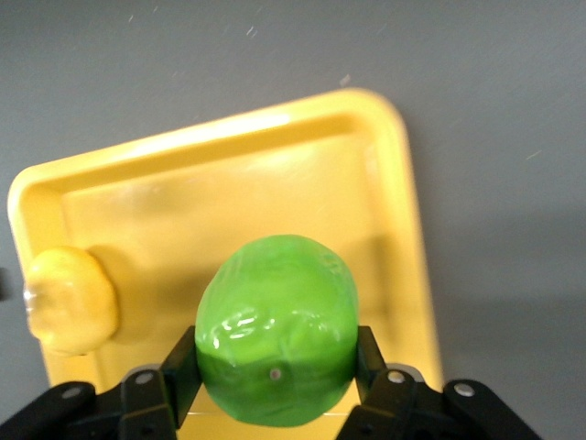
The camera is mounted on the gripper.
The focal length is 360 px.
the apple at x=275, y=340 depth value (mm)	138
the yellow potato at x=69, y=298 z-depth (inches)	10.7
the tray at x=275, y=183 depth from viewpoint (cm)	26.9
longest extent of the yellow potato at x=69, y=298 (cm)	8.7
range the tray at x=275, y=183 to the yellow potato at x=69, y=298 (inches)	7.2
